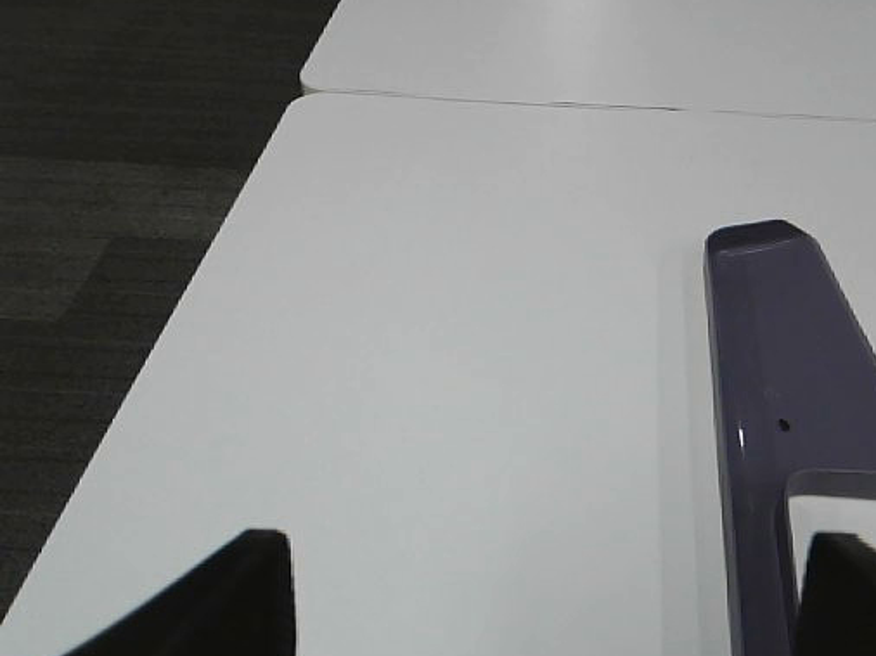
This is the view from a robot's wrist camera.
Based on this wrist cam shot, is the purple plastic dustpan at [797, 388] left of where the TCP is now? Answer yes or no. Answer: no
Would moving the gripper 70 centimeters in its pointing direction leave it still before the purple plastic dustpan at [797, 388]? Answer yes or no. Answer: no
